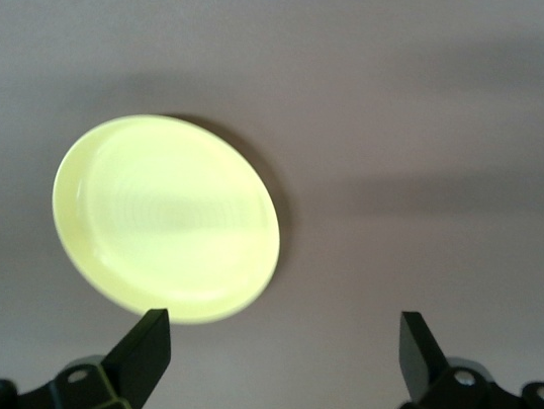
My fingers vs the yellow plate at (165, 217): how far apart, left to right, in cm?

11.3 cm left

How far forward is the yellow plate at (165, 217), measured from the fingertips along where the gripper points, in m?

around 0.166 m

